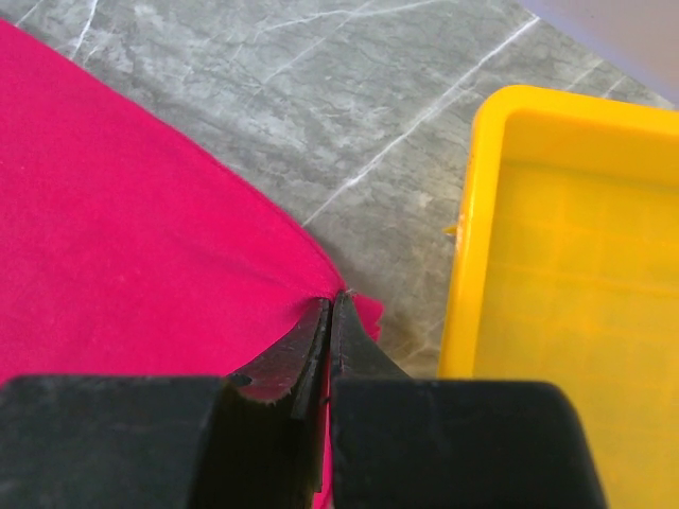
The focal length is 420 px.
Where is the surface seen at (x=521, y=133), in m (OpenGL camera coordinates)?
(0.084, 0.058, -0.201)

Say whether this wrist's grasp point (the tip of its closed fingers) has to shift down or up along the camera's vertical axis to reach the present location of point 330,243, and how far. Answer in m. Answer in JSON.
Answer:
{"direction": "up", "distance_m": 0.024}

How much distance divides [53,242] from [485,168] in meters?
0.229

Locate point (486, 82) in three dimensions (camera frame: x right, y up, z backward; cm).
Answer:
(8.2, 10.1, -24.5)

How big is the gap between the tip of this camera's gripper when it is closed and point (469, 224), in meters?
0.071

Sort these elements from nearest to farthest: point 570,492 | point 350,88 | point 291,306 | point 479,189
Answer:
point 570,492
point 479,189
point 291,306
point 350,88

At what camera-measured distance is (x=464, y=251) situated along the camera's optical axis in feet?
0.583

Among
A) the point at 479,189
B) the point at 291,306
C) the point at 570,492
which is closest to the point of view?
the point at 570,492

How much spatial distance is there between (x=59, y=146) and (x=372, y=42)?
0.185 meters

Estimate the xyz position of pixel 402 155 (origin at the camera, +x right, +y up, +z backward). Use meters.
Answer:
(0.032, 0.056, -0.242)

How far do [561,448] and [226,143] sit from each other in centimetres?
23.8

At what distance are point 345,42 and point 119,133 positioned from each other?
137mm

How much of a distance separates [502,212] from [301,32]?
15.7 centimetres

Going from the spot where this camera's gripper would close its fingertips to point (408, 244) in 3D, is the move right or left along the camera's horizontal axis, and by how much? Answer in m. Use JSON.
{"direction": "right", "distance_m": 0.040}

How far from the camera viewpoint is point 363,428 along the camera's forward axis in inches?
1.24

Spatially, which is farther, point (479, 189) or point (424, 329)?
point (424, 329)

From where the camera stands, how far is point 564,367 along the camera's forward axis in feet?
0.778

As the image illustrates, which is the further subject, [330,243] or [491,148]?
[330,243]

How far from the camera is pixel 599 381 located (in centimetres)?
23.8

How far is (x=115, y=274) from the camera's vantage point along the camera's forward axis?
0.228 meters

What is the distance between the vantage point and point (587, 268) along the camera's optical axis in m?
0.239

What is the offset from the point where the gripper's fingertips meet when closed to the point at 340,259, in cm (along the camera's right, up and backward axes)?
(0.1, 1.5, -8.8)

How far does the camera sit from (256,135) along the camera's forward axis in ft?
0.786

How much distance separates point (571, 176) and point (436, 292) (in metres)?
0.103

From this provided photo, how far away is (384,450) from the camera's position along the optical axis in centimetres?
3.0

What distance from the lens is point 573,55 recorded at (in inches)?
9.76

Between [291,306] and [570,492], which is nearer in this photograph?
[570,492]
